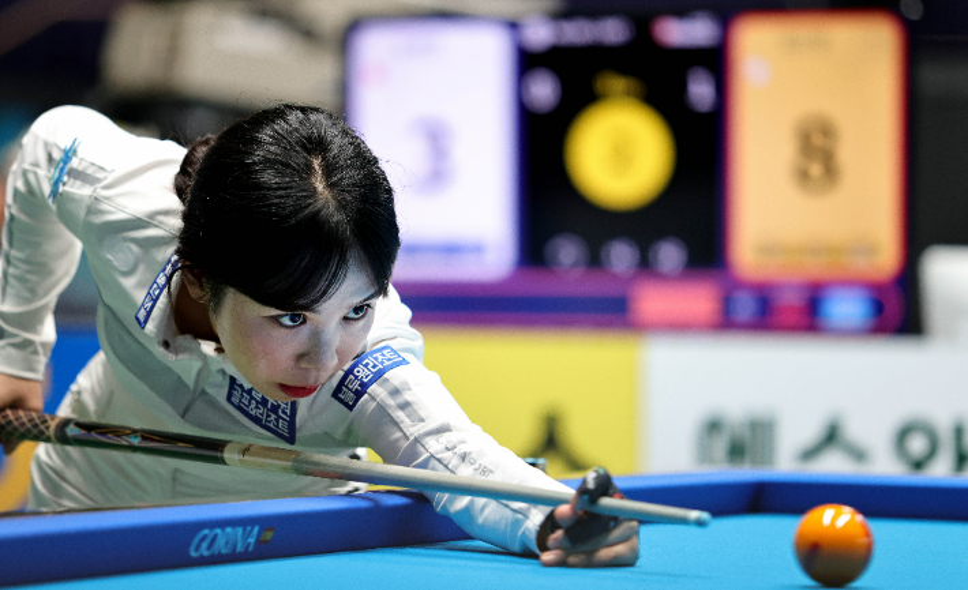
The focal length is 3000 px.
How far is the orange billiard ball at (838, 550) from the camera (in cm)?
254.3
